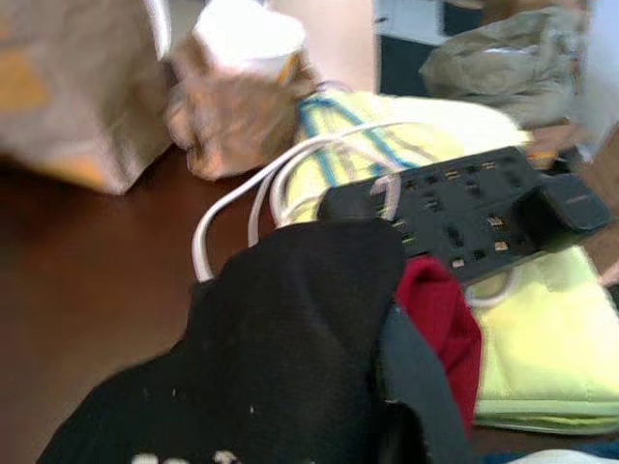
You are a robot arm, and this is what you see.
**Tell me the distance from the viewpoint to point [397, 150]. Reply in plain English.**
Close to 0.369 meters.

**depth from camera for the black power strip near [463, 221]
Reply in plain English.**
Roughly 0.248 meters.

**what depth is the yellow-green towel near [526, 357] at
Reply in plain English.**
Roughly 0.243 meters.

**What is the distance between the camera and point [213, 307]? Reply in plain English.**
About 0.097 meters.

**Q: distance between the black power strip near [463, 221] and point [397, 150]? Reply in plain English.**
My estimate is 0.140 meters.

